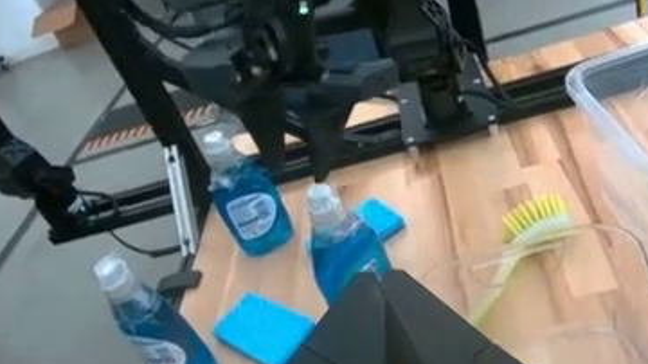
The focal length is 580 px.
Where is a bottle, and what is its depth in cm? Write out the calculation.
Location: (179, 357)
Edge pixels: (131, 340), (172, 308)
Apparent span = sqrt((172 - 131)^2 + (340 - 308)^2) = 52 px
Physical span ≈ 4.7 cm
Depth = focal length * physical span / apparent span = 580 * 4.7 / 52 = 52.4 cm
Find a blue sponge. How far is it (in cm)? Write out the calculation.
Location: (263, 328)
Edge pixels: (247, 356), (276, 304)
Apparent span = sqrt((276 - 247)^2 + (356 - 304)^2) = 60 px
Physical span ≈ 6.3 cm
Depth = focal length * physical span / apparent span = 580 * 6.3 / 60 = 60.9 cm
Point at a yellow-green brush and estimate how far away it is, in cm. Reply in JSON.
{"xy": [539, 222], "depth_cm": 57.2}
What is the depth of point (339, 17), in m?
1.15
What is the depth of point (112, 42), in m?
0.71
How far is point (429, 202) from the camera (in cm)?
69.5
